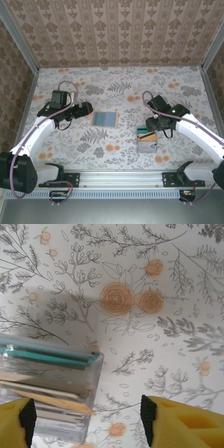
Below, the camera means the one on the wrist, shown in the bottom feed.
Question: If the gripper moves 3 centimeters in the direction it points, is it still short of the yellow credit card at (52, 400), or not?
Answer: yes

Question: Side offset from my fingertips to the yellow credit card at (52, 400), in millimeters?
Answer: left: 32 millimeters

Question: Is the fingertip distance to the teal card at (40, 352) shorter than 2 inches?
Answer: no

